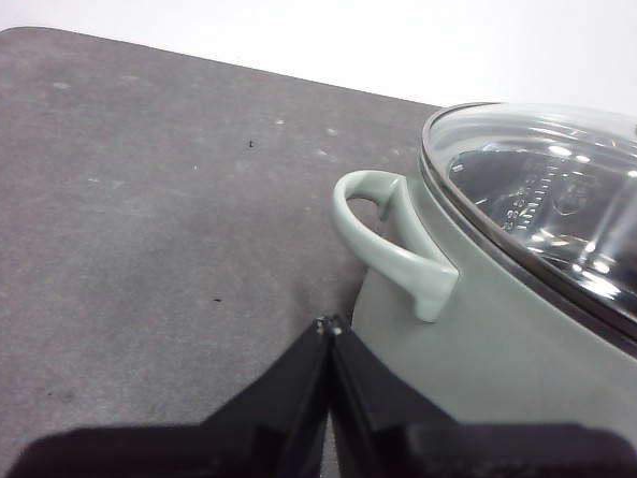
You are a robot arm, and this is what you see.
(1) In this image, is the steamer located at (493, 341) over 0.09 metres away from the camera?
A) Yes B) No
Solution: A
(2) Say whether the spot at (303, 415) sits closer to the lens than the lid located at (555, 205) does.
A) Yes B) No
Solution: A
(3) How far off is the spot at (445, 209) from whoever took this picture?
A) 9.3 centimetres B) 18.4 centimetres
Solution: B
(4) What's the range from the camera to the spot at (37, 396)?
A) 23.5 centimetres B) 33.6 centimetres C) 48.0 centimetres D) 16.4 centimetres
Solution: A
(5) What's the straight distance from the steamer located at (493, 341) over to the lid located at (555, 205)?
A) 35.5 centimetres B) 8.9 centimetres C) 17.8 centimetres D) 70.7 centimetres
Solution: C
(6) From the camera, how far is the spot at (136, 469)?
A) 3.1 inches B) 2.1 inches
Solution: B
